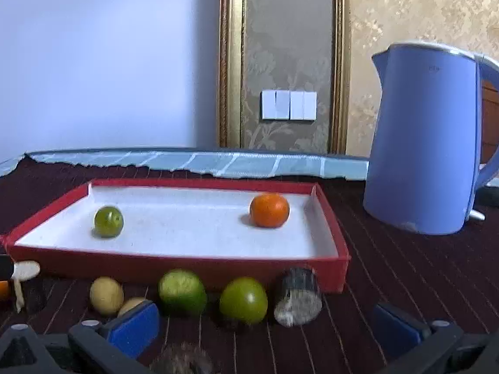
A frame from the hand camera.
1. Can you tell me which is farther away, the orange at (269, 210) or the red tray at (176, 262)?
The orange
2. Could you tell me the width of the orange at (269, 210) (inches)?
1.7 inches
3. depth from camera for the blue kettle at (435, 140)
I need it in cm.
33.1 centimeters
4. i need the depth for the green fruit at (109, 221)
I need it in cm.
31.9 centimeters
